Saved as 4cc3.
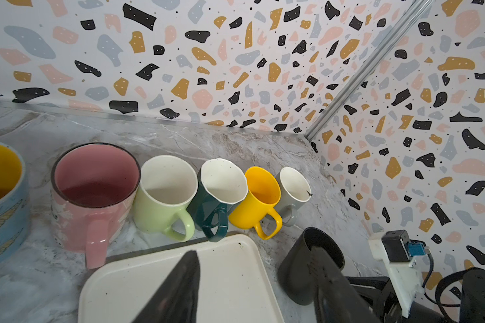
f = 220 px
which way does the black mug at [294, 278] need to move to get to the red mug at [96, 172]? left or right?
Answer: Left
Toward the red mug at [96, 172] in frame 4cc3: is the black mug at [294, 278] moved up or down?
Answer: Up
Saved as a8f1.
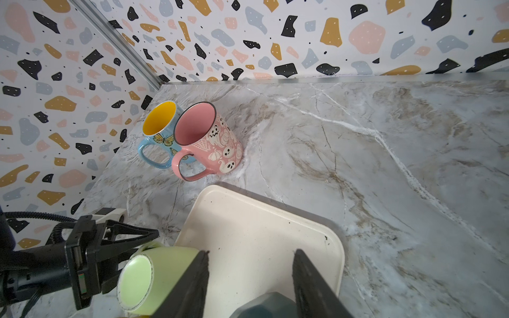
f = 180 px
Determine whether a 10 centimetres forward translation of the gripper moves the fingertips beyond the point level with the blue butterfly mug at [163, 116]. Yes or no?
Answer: No
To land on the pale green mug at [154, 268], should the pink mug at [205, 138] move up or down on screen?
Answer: Down
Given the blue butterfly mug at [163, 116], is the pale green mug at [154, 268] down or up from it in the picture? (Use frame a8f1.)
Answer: Down
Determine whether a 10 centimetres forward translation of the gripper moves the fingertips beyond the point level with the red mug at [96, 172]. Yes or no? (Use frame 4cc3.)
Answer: No
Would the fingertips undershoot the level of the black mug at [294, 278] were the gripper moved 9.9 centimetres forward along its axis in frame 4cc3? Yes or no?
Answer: Yes
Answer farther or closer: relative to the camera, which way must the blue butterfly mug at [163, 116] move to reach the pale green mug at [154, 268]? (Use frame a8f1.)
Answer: Closer
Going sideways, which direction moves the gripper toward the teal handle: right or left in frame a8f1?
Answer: Left
